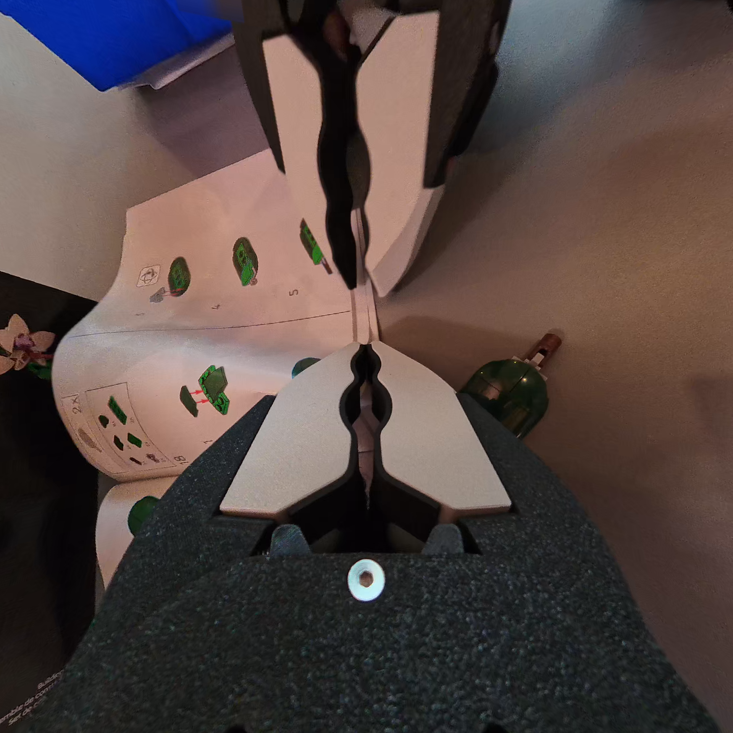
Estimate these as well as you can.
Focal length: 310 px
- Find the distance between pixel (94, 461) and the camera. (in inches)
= 7.2
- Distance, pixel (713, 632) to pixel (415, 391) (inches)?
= 5.4
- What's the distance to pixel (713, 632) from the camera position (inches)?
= 4.2
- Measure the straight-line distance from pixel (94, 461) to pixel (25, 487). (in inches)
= 1.1
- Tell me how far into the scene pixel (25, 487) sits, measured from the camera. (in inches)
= 6.5
